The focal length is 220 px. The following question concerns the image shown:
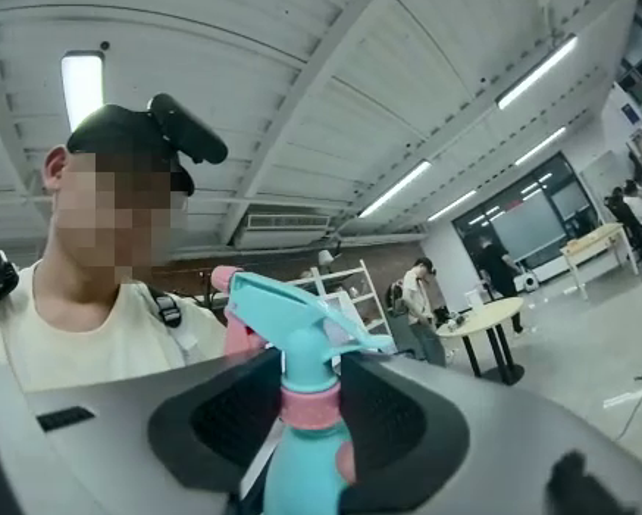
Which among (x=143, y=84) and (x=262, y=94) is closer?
(x=143, y=84)

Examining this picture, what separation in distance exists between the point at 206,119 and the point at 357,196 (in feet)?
8.664

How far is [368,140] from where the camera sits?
2349 millimetres

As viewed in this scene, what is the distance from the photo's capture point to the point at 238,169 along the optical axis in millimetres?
2122

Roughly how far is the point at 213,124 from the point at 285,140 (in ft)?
2.048

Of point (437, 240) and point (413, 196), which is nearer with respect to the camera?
point (413, 196)

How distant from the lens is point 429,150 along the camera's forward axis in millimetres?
2645

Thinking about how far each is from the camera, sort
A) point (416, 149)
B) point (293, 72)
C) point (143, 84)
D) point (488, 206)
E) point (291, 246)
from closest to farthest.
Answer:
point (143, 84) < point (293, 72) < point (416, 149) < point (291, 246) < point (488, 206)

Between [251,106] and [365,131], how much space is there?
1.263m

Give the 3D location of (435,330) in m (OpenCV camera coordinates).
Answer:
(1.327, 0.852, 2.387)

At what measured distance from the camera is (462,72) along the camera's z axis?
164.8cm

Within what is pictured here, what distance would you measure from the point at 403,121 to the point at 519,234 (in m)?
4.839

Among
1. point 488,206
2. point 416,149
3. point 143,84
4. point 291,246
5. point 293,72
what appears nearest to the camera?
point 143,84

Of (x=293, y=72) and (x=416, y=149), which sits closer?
(x=293, y=72)

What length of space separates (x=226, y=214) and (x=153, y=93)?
1.799 m

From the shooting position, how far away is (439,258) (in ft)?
19.051

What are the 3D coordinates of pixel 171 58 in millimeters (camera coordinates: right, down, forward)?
(-932, -1236, 909)

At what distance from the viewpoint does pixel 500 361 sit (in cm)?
189.3

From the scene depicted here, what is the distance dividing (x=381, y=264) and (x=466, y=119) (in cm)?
351.0

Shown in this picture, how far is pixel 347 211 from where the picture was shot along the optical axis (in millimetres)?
3836

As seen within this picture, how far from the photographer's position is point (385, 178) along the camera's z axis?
3225 mm

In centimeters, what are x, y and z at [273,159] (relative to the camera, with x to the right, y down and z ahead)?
(-43.8, -91.5, 193.6)

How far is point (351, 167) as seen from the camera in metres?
2.747
